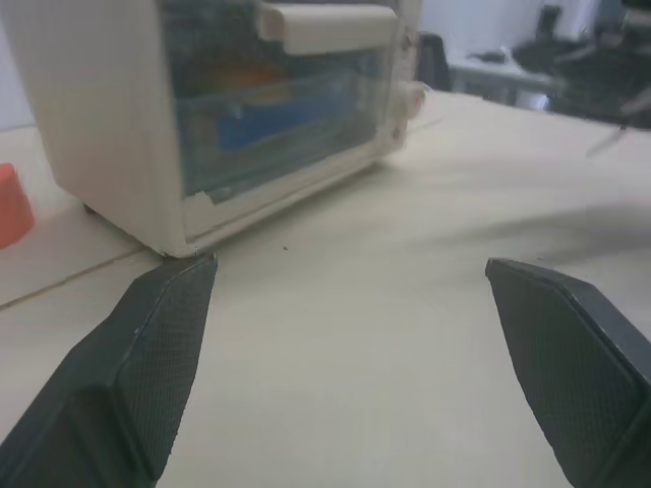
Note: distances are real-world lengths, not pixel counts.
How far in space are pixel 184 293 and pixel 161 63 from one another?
0.173m

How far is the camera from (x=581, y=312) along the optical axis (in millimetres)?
69

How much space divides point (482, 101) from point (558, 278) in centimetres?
72.6

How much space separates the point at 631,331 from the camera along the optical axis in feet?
0.210

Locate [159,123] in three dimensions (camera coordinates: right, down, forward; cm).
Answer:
(-9.1, -6.7, 22.0)

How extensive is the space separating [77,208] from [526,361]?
0.376m

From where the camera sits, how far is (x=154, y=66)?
0.669 feet

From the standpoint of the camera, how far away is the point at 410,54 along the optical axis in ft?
1.243

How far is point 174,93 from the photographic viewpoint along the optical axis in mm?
221

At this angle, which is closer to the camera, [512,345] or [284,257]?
[512,345]

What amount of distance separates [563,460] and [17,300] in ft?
0.987

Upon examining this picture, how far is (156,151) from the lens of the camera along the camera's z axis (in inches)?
8.92

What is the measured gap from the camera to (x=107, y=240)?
0.313 meters

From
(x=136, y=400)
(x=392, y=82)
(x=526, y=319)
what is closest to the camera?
(x=136, y=400)

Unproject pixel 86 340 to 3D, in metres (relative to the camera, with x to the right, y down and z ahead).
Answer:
(-0.038, 0.015, 0.063)

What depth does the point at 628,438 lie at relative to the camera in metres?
0.059

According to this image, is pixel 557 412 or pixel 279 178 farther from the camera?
pixel 279 178

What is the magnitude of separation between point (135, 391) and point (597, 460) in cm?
7.3

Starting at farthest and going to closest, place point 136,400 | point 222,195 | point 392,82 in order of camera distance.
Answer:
point 392,82, point 222,195, point 136,400

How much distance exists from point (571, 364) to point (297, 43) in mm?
246

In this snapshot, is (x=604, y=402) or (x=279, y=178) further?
(x=279, y=178)

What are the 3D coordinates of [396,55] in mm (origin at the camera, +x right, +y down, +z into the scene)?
(65, -175, 366)

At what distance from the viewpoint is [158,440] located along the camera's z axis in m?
0.067
